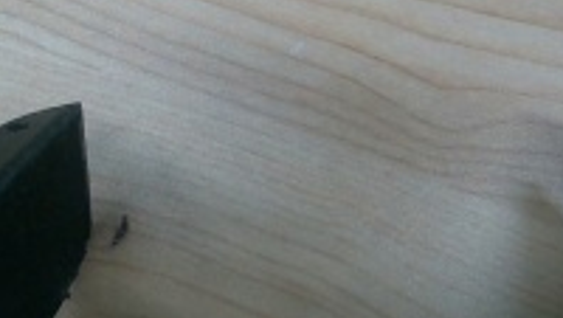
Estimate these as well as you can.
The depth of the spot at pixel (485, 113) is 112 millimeters.
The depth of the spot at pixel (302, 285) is 100 millimeters.
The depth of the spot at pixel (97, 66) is 115 millimeters.
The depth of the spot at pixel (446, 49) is 118 millimeters.
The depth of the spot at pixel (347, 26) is 120 millimeters.
